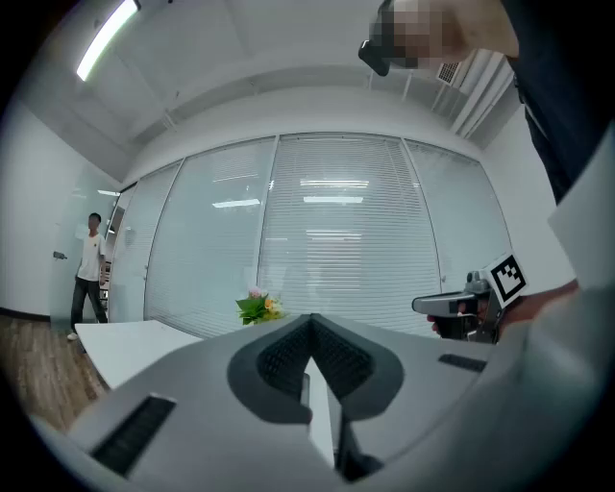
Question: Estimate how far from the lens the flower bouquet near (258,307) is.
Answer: Around 52.3 cm

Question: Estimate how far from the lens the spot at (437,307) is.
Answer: Around 14.5 cm

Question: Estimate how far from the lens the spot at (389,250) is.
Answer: Around 76.7 cm

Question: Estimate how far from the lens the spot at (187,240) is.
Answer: Around 87.2 cm

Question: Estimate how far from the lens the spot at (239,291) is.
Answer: Around 75.4 cm

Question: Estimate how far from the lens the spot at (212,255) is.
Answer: Around 82.8 cm

